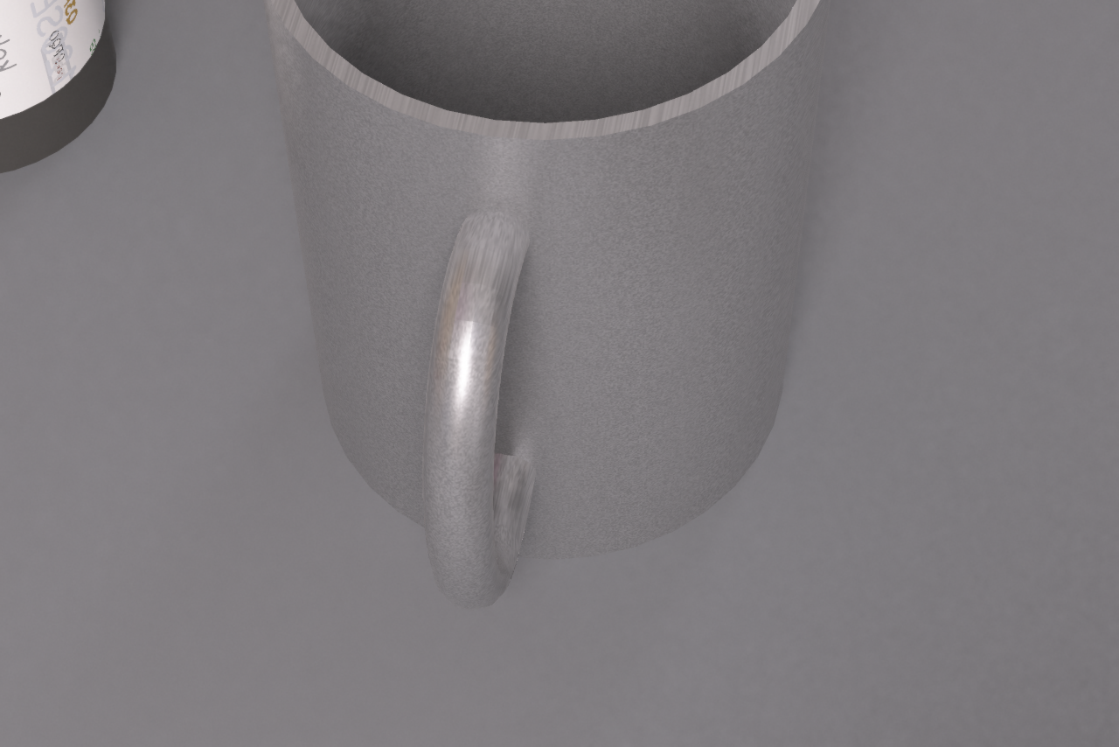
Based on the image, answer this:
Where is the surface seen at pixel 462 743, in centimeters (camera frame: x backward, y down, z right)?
(-39.3, 6.1, -1.6)

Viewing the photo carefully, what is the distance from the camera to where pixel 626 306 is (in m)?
0.36

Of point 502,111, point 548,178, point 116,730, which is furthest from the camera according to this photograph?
point 502,111

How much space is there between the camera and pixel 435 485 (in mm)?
334

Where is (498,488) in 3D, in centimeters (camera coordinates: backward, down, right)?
(-38.6, 1.9, -1.0)

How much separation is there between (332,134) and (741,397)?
92mm

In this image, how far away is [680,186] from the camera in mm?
338

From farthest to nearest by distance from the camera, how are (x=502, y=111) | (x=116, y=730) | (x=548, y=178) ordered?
(x=502, y=111)
(x=116, y=730)
(x=548, y=178)

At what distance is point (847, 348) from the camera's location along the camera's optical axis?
17.28 inches

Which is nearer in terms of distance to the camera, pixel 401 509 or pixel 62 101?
pixel 401 509

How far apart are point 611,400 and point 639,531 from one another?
0.04 metres

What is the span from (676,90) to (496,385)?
0.11 m

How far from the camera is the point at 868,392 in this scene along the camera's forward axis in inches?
17.06

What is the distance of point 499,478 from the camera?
38.6cm

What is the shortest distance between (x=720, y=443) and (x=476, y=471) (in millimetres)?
82

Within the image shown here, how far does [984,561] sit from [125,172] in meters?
0.18

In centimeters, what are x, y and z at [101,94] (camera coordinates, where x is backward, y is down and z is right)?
(-47.1, -5.5, -9.0)

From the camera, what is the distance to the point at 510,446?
1.264ft

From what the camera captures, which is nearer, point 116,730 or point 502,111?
point 116,730

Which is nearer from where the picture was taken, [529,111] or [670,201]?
[670,201]

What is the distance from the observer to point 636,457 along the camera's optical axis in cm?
39.2

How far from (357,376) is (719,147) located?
86 millimetres

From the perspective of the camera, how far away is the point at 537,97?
1.434 ft
